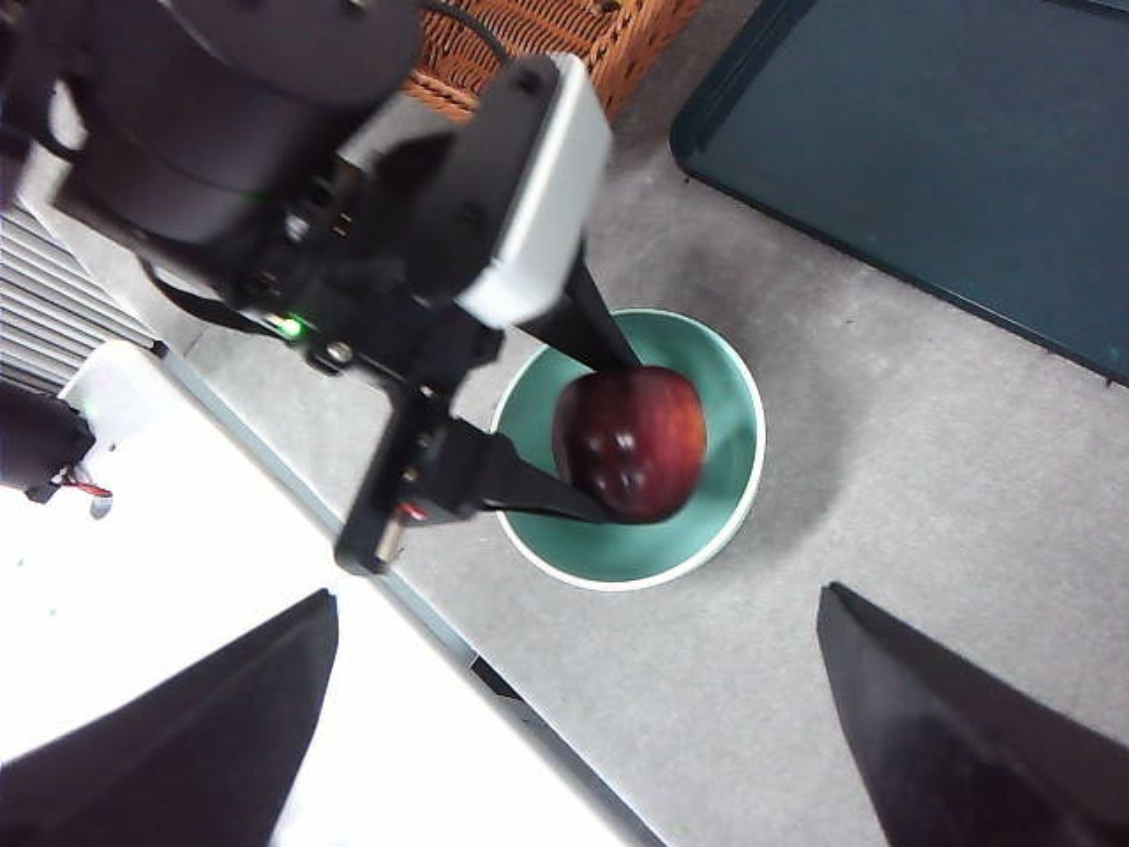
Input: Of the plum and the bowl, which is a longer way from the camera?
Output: bowl
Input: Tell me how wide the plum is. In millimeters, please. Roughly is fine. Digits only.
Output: 57
